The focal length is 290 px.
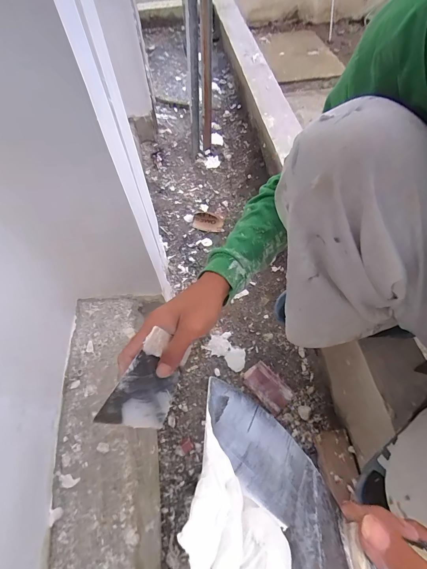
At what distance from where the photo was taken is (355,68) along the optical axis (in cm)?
24.7

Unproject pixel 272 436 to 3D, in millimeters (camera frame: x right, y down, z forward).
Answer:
(37, 94, 182)

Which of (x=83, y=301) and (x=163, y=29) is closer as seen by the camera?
(x=83, y=301)

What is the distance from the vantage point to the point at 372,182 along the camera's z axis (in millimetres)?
211

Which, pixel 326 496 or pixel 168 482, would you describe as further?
pixel 168 482

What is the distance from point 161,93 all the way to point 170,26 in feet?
2.390

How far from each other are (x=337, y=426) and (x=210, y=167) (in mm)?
964

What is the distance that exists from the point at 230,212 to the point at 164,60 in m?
0.952

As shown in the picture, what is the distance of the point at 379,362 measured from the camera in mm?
561

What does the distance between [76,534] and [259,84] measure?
4.560 ft

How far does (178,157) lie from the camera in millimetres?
1156

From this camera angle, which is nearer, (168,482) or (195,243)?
(168,482)

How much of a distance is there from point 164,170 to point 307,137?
0.986m

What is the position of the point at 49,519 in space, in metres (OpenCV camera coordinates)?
(-0.255, 0.366, 0.456)

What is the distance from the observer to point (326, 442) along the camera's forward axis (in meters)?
0.657

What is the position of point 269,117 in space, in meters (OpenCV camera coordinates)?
(0.193, -0.573, 1.008)

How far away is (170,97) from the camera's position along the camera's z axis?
1282 mm

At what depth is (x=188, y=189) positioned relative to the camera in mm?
1106

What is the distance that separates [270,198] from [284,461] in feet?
1.126

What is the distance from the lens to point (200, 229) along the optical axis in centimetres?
102.7

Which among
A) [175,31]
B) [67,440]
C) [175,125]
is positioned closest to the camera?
[67,440]

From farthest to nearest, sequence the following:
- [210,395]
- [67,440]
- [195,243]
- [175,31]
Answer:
[175,31] → [195,243] → [67,440] → [210,395]

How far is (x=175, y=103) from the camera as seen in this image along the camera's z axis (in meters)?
1.275
